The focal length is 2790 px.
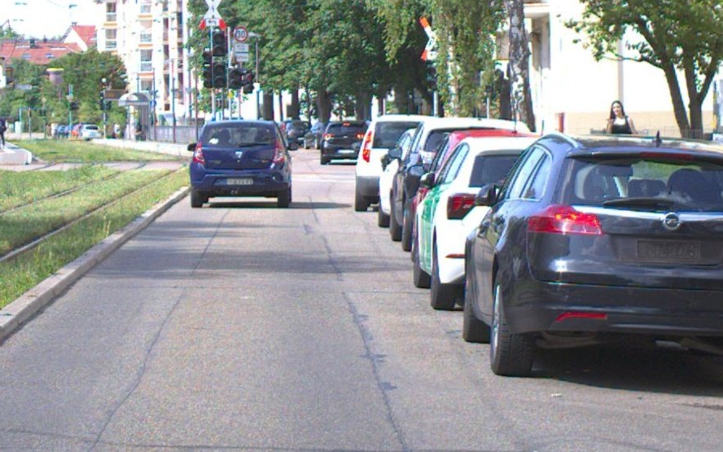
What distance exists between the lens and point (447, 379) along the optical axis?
53.7 feet

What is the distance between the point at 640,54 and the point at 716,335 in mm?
52301

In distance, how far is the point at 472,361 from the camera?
57.4 feet

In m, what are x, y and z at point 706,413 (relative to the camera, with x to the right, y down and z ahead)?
(1.84, 0.99, 15.03)

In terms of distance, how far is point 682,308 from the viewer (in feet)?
52.2

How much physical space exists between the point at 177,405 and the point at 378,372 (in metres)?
2.37

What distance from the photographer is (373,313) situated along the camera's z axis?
70.4 ft

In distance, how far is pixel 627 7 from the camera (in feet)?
201

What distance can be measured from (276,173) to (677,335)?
30.5 meters

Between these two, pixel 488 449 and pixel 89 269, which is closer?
pixel 488 449

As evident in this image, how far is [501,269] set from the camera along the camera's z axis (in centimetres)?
1914

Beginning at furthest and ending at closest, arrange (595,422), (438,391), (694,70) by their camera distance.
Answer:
(694,70), (438,391), (595,422)

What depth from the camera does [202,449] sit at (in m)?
12.7

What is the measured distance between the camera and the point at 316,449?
42.2ft

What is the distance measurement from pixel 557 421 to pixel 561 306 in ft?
6.47

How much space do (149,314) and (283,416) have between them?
6.44 meters

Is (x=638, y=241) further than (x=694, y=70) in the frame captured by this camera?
No

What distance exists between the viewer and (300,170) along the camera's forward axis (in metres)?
46.9

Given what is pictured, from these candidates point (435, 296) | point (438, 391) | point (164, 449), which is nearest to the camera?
point (164, 449)

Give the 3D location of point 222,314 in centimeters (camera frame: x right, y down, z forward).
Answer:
(-103, 65, 2062)

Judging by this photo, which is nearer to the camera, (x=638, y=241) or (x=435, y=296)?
(x=638, y=241)

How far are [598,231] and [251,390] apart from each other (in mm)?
2288

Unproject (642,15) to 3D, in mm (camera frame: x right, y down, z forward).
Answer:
(6137, -4549, 61146)
